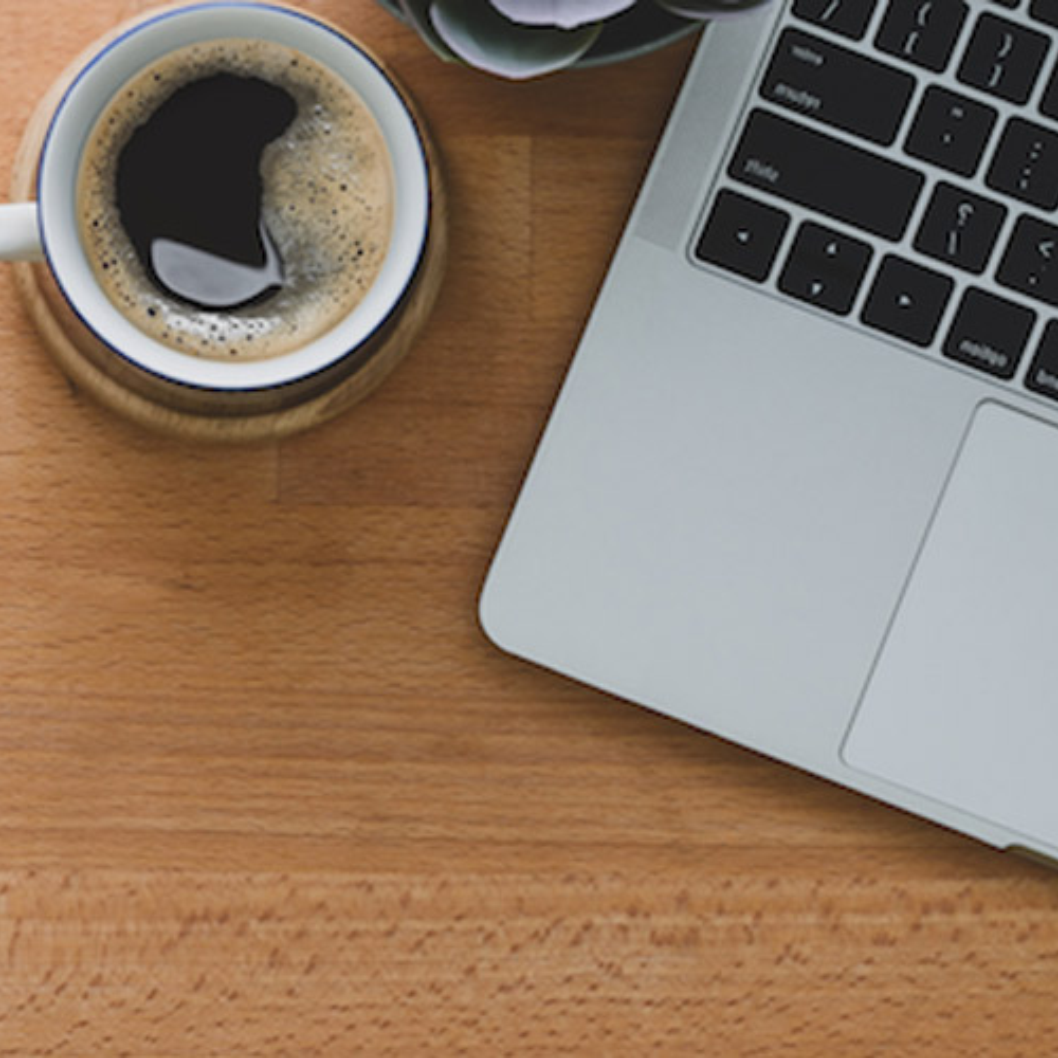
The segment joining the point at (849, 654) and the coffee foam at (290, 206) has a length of 15.7 cm.
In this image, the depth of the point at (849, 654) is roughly 57.7 cm.
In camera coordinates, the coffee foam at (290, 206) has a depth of 56.9 cm.
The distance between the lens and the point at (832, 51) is 57.1 cm.
